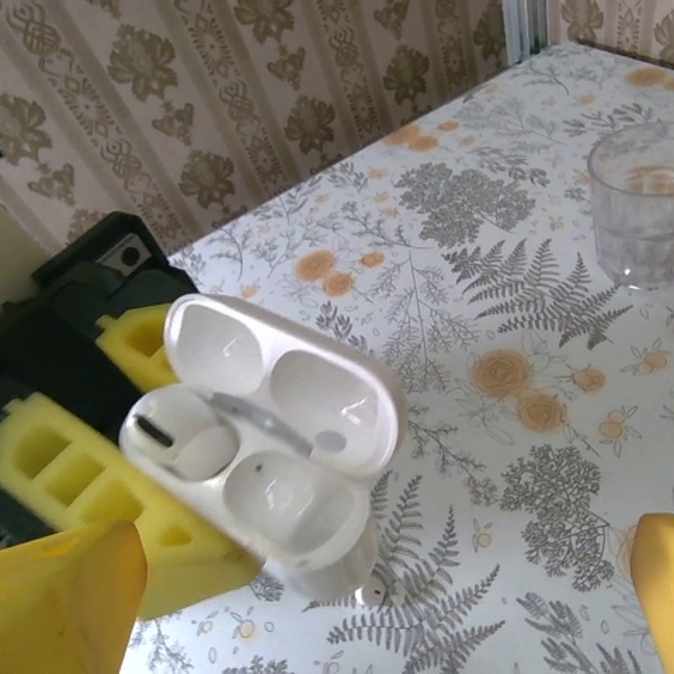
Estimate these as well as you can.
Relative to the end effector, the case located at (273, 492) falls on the left.
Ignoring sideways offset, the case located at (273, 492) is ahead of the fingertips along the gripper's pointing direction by 1.1 cm.
